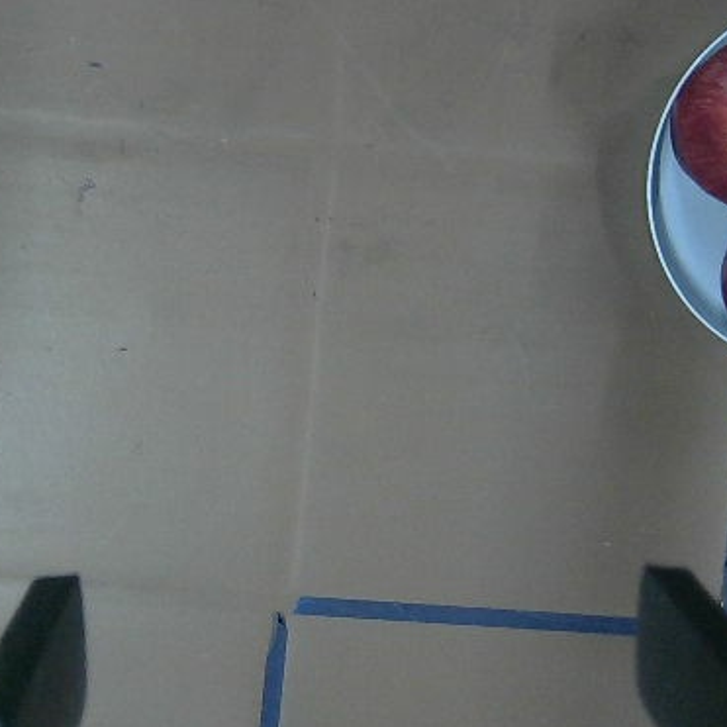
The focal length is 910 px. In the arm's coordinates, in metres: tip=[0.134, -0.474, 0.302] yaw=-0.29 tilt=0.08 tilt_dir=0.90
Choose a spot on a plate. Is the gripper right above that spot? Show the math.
Plate: at (686, 255)
Spot straight below the gripper: (296, 355)
Offset right in the picture ≈ 0.197 m
Offset up in the picture ≈ 0.047 m
Picture right, in the arm's axes = (cos(yaw), sin(yaw)) = (cos(-0.29), sin(-0.29)) = (0.958, -0.286)
Picture up, in the arm's axes = (-sin(yaw), cos(yaw)) = (0.286, 0.958)
Move = offset right × picture right + offset up × picture up = 0.197 × (0.958, -0.286) + 0.047 × (0.286, 0.958) = (0.202, -0.011) m
New position = tip + move = (0.134, -0.474) + (0.202, -0.011) = (0.336, -0.485) m
Distance to move = √(0.202² + (-0.011)²) = 0.202 m
Lined up (within 0.02 m)? 0.202 ≥ 0.02, so no
